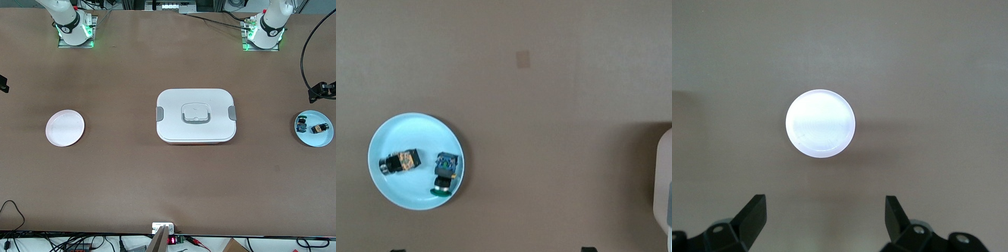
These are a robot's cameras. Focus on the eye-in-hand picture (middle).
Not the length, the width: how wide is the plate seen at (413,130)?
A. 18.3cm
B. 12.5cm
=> A
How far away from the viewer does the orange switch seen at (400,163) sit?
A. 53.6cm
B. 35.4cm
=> A
